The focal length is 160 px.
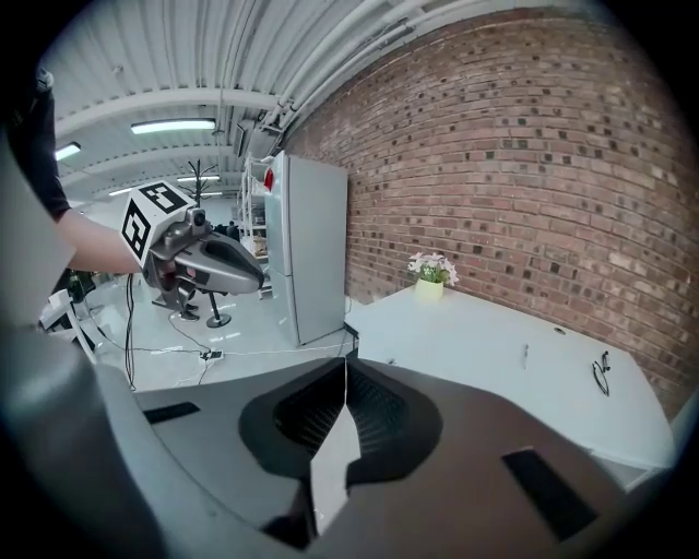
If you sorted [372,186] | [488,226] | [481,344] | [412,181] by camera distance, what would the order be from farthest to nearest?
[372,186] > [412,181] > [488,226] > [481,344]

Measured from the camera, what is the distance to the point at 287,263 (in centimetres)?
114.5

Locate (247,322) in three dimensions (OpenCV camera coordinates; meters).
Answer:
(-1.156, 0.502, 1.700)

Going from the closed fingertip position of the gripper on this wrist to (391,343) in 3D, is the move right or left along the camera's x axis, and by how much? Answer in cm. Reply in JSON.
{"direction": "right", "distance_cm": 12.9}

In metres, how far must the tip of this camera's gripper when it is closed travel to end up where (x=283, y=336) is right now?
1.637

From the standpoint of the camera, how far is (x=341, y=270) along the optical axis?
148.4 centimetres

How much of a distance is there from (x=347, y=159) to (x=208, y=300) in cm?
271.1

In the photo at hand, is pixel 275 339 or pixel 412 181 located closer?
pixel 412 181

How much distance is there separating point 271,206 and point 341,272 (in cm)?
80.7

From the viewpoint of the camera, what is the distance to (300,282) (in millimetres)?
1251

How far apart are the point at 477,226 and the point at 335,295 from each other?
1208 mm

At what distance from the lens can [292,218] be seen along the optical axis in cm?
107.0

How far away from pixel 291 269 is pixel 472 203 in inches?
47.05

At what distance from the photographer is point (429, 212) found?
870mm

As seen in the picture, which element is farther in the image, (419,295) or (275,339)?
(275,339)

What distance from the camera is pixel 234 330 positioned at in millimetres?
1543

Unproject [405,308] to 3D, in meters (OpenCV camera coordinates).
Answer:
(0.230, 0.118, 0.634)

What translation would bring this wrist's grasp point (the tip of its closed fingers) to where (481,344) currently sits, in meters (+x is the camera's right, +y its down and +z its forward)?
(0.414, 0.148, 0.300)

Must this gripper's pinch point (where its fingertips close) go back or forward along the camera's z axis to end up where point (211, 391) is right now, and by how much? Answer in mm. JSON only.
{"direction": "back", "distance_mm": 58}

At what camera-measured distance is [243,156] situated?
9.189 ft

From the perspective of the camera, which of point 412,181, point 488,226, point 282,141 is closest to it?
point 488,226

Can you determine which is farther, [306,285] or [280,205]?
[306,285]

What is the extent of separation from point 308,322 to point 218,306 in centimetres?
159.6

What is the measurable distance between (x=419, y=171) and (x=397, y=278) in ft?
2.356

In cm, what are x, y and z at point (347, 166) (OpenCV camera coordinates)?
(-0.1, -100.8, 131.4)

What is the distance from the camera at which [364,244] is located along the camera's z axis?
134.9 centimetres

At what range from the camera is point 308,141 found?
5.704ft
